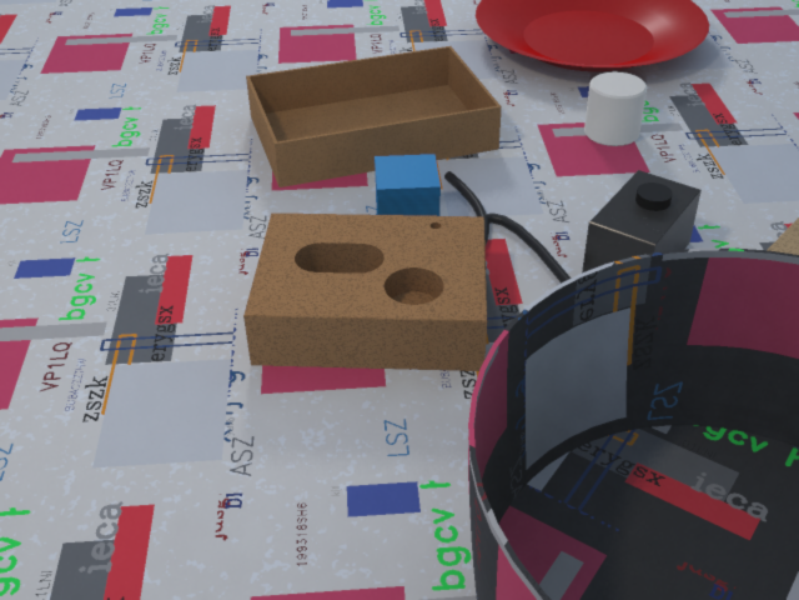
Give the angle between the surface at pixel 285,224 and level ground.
0°
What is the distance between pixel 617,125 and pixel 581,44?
15.1 centimetres
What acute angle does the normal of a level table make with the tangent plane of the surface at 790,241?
90°
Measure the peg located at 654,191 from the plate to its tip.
0.6 centimetres
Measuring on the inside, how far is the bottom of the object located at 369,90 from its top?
2.9 centimetres
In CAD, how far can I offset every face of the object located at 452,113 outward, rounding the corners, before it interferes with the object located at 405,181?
4.0 centimetres
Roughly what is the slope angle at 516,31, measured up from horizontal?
24°
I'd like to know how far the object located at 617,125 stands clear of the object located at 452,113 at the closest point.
6.2 centimetres
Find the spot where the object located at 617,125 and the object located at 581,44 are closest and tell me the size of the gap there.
3.8 centimetres
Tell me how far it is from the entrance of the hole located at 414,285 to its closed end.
1.6 centimetres
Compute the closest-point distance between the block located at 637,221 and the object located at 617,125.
8.7 centimetres
